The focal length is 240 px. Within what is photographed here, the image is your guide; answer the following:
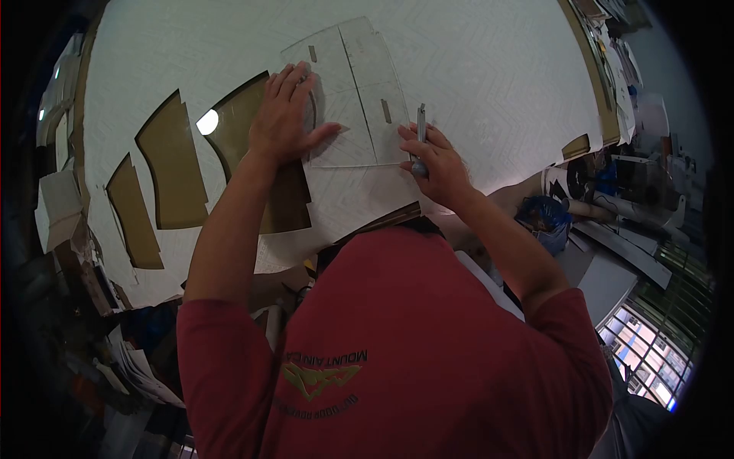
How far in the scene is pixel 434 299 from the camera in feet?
0.75

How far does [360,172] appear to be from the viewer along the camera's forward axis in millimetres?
374

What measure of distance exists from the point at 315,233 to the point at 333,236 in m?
0.03

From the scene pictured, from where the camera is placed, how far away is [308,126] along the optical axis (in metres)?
0.35

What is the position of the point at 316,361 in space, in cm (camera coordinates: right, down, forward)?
(-4.4, 12.8, 18.7)

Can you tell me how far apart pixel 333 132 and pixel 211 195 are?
0.24 metres

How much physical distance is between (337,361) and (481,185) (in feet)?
1.23

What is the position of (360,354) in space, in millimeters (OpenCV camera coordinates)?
(-3, 115, 184)

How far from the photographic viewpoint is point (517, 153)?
0.39 metres

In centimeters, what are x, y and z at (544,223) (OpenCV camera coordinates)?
(129.0, -0.3, 130.3)

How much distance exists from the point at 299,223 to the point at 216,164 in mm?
185

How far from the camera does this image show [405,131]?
34.5cm

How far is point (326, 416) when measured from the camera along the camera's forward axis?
0.14 metres

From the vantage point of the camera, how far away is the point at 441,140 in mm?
335

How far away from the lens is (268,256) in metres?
0.39

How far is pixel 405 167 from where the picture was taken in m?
0.37
